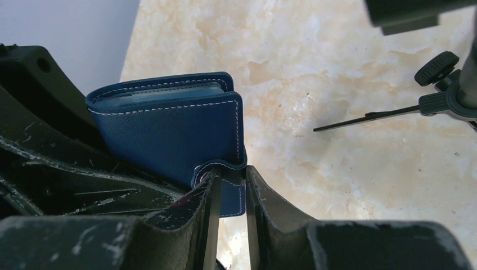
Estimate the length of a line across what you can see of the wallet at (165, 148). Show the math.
Physical size ≈ 7.1 cm
Opposite edges: (112, 153), (243, 142)
Size in the image = √((243 − 112)² + (153 − 142)²) = 131 px
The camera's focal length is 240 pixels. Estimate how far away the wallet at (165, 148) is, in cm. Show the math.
Distance = focal length × physical size / size in the image = 240 × 7.1 / 131 = 13.0 cm
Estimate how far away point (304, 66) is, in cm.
25.4
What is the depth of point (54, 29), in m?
0.437
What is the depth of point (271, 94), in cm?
27.8
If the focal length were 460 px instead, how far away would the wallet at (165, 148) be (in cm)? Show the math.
Distance = focal length × physical size / size in the image = 460 × 7.1 / 131 = 24.9 cm
